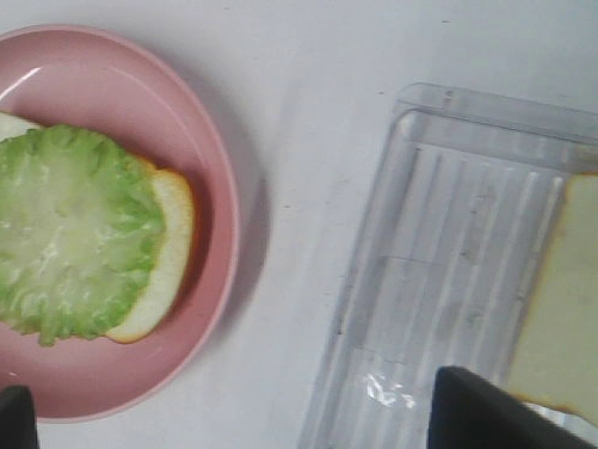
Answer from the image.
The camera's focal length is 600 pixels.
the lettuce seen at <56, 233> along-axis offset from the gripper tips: 20.4 centimeters.
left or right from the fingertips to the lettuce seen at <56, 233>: Left.
